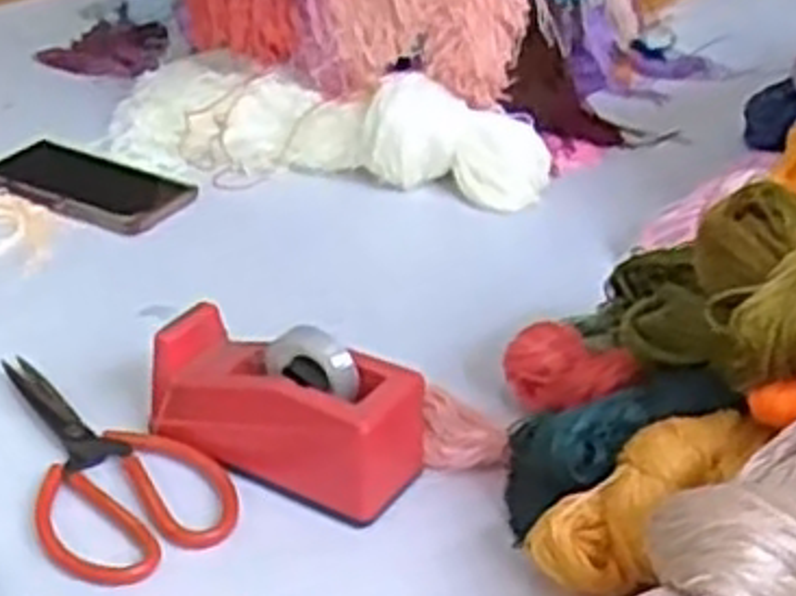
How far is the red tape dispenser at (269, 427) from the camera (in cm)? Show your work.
Edges: (151, 363), (424, 462)
Real size ~ 15.5 cm
Size in pixels = sqrt((424 - 151)**2 + (462 - 363)**2) = 290 px
Focal length ~ 1250 px
Distance = focal length * real size / size in pixels = 1250 * 15.5 / 290 = 66.8 cm
